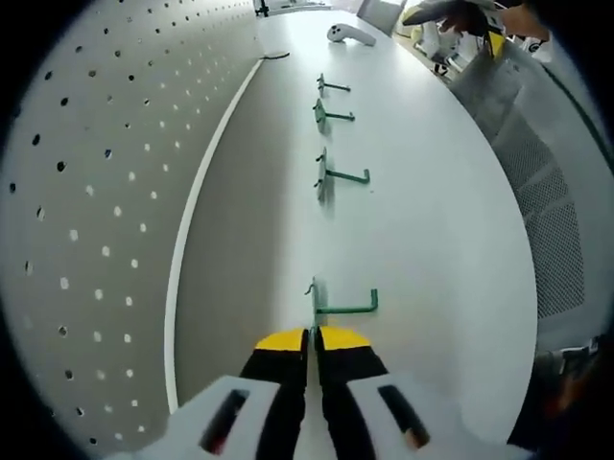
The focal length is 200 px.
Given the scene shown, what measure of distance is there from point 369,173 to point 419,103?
16.6cm

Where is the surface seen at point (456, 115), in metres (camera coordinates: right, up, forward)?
(0.211, 0.171, 0.196)

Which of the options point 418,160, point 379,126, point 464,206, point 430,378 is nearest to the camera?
point 430,378

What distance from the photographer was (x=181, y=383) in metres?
0.11

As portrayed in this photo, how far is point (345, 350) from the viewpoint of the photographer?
7.6 centimetres

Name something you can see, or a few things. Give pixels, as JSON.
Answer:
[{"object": "white controller", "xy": [345, 35]}, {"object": "white pegboard", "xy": [96, 191]}]

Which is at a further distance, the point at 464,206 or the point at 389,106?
the point at 389,106

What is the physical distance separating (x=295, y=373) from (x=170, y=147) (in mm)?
176

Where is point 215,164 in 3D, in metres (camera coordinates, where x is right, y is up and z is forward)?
(-0.098, 0.072, 0.185)

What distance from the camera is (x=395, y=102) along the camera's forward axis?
206 millimetres

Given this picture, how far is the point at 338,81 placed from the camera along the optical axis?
9.16 inches

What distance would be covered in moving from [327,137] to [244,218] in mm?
112

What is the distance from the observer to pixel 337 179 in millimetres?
163

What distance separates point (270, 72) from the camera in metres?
0.27

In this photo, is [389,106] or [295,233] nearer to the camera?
[295,233]

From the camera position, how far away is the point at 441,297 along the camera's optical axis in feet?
0.40

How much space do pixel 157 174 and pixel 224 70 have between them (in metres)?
0.18

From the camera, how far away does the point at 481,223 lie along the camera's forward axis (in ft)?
0.45
